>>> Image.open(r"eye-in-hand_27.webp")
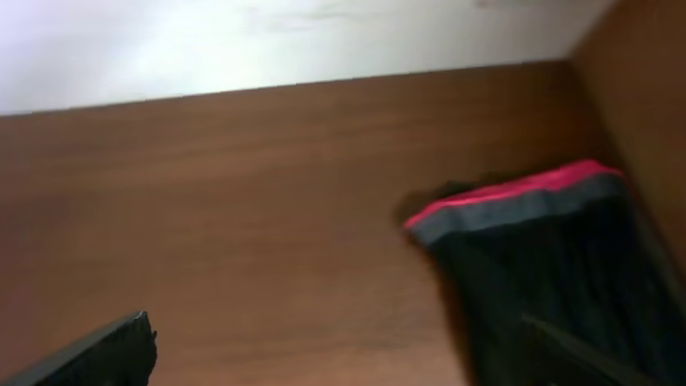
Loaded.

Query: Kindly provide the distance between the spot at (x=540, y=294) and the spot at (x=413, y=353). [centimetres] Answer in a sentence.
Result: The distance is about 18.0 cm.
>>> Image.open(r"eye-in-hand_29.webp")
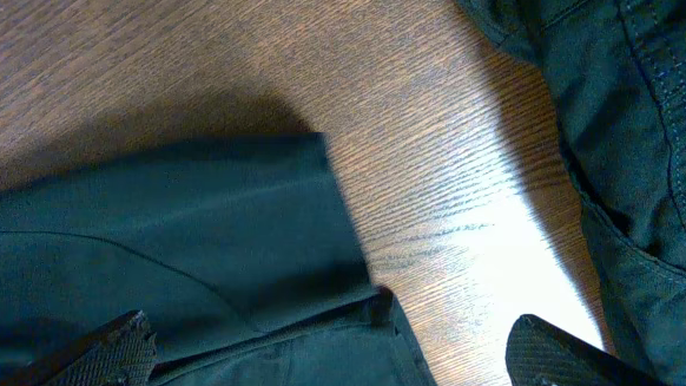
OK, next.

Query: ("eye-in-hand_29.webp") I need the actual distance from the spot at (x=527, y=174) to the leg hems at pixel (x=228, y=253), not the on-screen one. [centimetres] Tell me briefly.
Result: roughly 17.2 cm
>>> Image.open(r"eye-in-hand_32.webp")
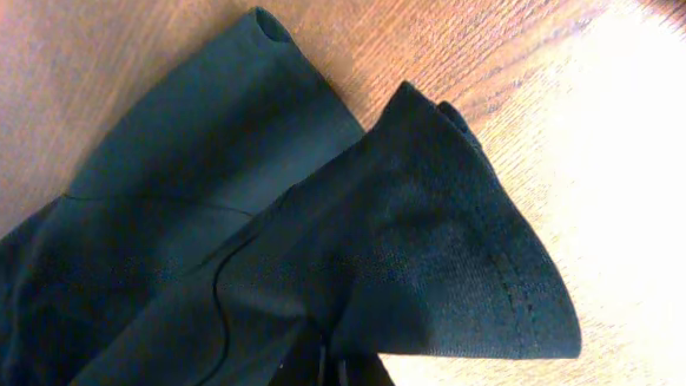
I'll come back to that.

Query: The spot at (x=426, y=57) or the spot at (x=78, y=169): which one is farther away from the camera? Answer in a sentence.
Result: I think the spot at (x=78, y=169).
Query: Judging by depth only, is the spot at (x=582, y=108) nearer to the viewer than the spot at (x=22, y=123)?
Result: Yep.
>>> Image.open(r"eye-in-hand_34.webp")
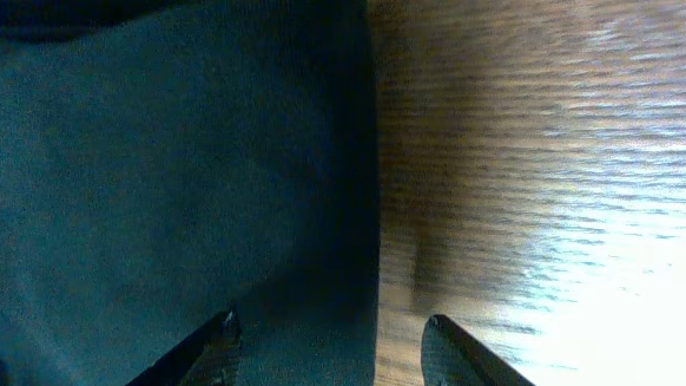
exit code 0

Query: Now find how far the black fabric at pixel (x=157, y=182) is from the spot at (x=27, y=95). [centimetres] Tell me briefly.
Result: roughly 5.5 cm
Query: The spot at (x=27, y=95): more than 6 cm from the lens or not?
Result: Yep.
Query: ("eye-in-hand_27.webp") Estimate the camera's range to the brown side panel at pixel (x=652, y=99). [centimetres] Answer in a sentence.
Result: It's 56.0 cm away.
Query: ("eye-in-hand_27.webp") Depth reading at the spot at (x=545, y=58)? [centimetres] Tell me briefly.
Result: About 69.5 cm.
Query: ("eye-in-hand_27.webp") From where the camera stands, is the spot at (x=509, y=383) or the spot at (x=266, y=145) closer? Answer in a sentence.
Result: The spot at (x=509, y=383) is closer to the camera.
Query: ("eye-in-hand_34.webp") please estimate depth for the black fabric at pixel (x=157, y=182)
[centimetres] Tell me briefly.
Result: 11.3 cm or so.
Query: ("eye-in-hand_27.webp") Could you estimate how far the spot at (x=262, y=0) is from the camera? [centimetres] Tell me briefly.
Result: Estimated at 47.9 cm.
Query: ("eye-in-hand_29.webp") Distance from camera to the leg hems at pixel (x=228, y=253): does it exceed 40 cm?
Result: Nope.
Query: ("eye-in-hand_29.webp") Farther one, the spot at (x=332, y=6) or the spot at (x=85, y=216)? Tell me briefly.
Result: The spot at (x=85, y=216), I'd say.
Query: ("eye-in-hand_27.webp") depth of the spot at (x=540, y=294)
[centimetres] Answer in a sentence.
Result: It's roughly 49.5 cm from the lens.
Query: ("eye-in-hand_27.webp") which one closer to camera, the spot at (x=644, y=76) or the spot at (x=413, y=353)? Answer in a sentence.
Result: Pretty sure it's the spot at (x=413, y=353).
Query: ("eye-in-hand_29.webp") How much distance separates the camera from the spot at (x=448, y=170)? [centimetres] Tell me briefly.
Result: 20.6 cm, roughly.
